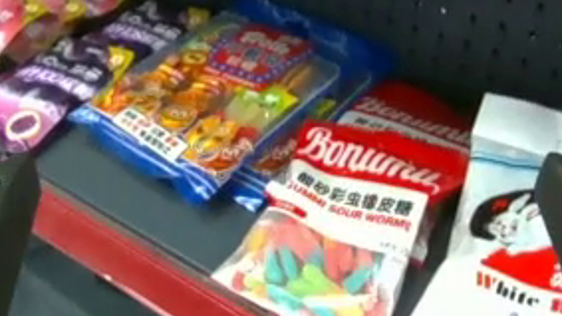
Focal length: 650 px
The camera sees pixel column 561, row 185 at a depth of 12.4 cm.
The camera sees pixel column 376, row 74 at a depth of 62.1 cm.
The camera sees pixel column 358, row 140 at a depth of 49.5 cm.
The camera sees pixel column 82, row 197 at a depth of 51.7 cm.
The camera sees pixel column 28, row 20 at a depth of 65.6 cm.
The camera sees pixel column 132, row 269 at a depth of 48.5 cm.
